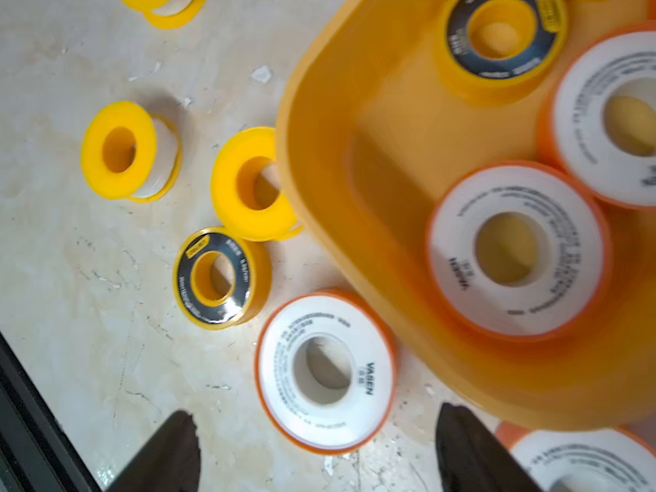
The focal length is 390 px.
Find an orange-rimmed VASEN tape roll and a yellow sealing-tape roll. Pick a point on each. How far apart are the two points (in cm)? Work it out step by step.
Orange-rimmed VASEN tape roll: at (651, 125), depth ≈ 16.8 cm
Yellow sealing-tape roll: at (131, 156), depth ≈ 25.8 cm
Difference across the image ≈ 26.7 cm
Depth difference = 25.8 − 16.8 = 9.0 cm
Straight-line distance = √(difference across the image² + depth difference²) = √(26.7² + 9.0²) = 28.2 cm
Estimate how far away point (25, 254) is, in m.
0.293
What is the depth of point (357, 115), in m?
0.215
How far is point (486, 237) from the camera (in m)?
0.184
